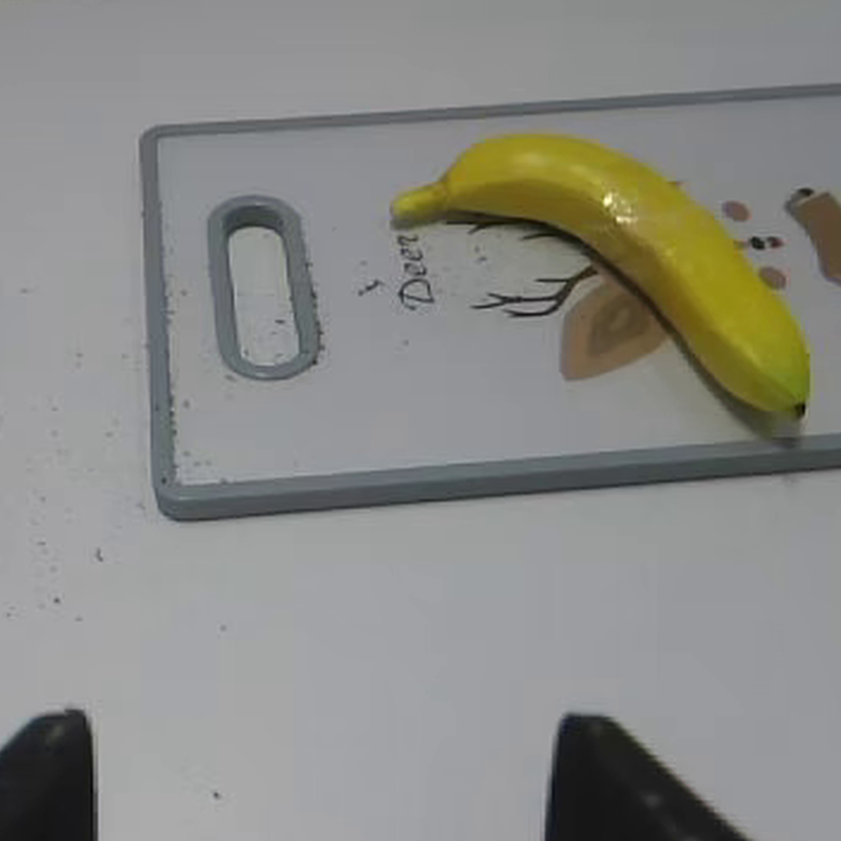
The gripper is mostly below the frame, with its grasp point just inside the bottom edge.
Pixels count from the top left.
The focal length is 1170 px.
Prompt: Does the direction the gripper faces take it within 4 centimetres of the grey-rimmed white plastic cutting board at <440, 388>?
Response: No

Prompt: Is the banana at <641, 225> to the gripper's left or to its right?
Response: Right

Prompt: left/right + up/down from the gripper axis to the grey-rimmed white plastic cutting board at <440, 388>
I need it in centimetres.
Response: 5.0 centimetres right and 4.9 centimetres down

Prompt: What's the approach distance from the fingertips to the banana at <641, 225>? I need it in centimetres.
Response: Approx. 37.0 centimetres

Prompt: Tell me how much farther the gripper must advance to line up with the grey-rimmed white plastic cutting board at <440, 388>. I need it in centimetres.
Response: Approx. 34.0 centimetres

